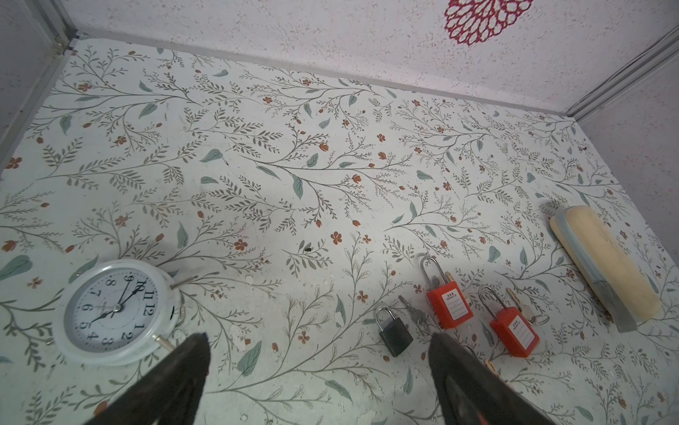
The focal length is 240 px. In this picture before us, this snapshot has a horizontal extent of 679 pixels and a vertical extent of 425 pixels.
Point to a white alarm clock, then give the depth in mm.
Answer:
(110, 312), 210 mm

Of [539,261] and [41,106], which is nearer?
[41,106]

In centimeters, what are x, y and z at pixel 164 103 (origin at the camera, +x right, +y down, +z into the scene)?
(-23.5, -15.3, 36.3)

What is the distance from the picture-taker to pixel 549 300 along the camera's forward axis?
0.368m

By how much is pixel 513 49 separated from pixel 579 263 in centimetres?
43.3

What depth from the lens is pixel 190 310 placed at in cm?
25.7

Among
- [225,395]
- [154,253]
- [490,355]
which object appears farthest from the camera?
[490,355]

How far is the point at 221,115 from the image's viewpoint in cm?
37.7

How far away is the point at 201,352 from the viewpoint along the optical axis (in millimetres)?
93

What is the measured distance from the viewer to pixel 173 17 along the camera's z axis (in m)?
0.415

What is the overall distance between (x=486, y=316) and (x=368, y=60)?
496 millimetres

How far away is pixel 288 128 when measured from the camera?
39.7cm

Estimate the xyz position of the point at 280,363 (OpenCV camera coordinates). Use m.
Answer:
(-0.041, 0.154, 0.255)

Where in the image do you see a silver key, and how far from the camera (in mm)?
(413, 312), 310 mm

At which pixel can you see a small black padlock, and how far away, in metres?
[394, 335], 0.282 metres

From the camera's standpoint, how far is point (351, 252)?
32.7 centimetres

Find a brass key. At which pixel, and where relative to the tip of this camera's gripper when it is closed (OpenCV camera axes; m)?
(522,307), offset (0.301, 0.083, 0.255)

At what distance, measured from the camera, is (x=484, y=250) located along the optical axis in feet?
1.249

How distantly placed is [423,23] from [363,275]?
1.543ft

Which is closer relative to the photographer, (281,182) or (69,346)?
(69,346)

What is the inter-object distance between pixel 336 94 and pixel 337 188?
0.663 feet
